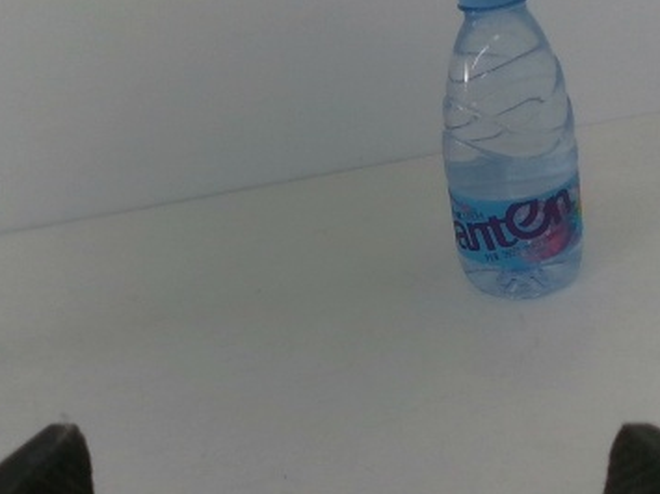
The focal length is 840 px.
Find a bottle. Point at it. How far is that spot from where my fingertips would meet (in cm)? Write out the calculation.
Where the fingertips would meet: at (349, 485), depth ≈ 11.9 cm
Bottle: at (512, 153), depth ≈ 39.6 cm
Forward = object depth − fingertip depth = 39.6 − 11.9 = 27.7 cm
Right of the fingertips ≈ 9.2 cm
Down from the fingertips ≈ -8.3 cm
Distance = √(forward² + right² + down²) = √(27.7² + 9.2² + (-8.3)²) = 30.3 cm
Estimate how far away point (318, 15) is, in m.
0.581
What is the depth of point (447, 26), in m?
0.581
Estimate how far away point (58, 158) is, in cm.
64.8
